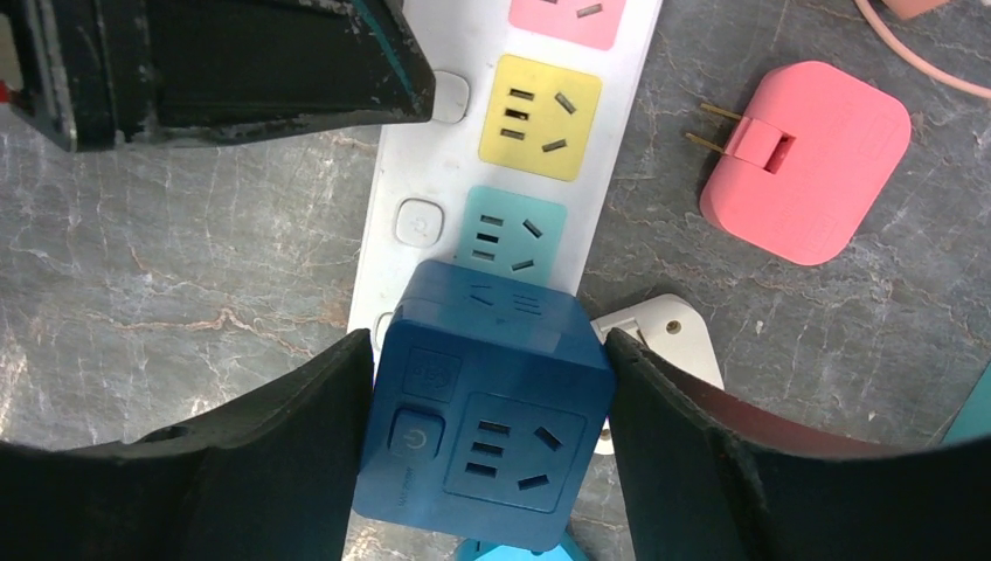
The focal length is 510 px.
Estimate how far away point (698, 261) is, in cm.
20.8
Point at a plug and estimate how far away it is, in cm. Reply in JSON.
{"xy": [817, 146], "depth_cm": 17.9}
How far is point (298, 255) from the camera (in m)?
0.206
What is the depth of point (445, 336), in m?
0.119
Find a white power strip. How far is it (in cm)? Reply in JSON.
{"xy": [521, 78], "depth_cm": 16.0}
